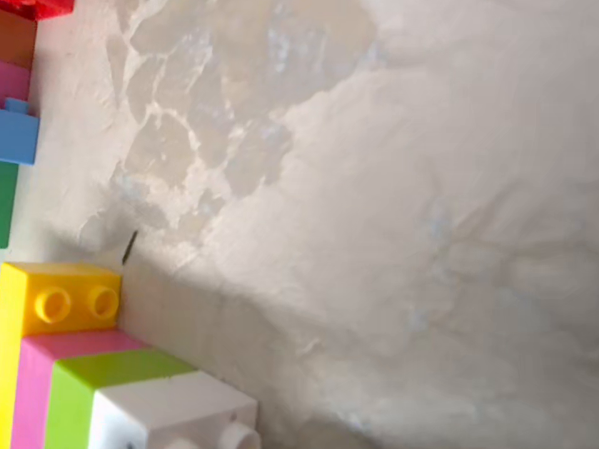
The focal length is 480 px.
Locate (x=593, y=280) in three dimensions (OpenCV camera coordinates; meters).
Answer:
(0.039, 0.007, 0.081)

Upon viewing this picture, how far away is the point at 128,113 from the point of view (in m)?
0.147

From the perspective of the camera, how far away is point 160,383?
106 millimetres

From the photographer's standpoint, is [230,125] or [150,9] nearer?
[230,125]

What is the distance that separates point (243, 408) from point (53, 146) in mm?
130

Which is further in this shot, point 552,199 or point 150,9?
point 150,9

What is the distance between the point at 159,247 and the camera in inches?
5.27

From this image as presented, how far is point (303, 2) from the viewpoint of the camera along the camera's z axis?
0.111m

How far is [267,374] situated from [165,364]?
2.8cm

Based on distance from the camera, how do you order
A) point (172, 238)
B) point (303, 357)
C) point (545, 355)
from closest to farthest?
point (545, 355)
point (303, 357)
point (172, 238)

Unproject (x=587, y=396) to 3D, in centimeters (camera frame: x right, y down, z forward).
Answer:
(3.8, 2.2, 8.0)

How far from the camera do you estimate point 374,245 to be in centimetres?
9.9

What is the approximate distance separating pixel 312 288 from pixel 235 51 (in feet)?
0.193

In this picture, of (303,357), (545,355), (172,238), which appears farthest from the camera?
(172,238)

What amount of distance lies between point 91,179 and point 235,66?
0.230ft

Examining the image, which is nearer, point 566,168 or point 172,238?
point 566,168

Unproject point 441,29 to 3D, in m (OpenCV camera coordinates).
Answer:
(0.023, -0.032, 0.095)

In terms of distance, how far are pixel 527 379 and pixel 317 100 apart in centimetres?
6.0

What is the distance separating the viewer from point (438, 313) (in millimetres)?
91

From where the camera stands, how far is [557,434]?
0.082m

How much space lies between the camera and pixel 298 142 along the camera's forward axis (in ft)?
0.360

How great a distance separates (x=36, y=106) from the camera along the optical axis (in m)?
0.187

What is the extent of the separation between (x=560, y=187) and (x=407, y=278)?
0.084ft
